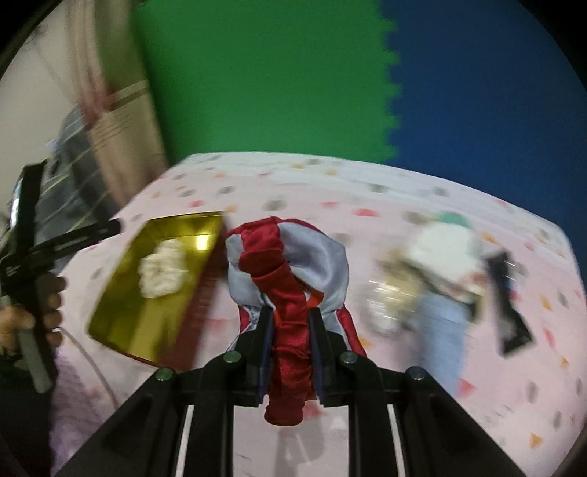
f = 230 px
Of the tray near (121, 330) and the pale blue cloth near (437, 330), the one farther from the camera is the tray.
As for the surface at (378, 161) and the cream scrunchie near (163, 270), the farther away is the surface at (378, 161).
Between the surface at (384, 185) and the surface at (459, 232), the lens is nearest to the surface at (459, 232).
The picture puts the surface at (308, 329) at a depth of 109 mm.
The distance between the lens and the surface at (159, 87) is 548 mm.
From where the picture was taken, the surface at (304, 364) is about 102 mm away.
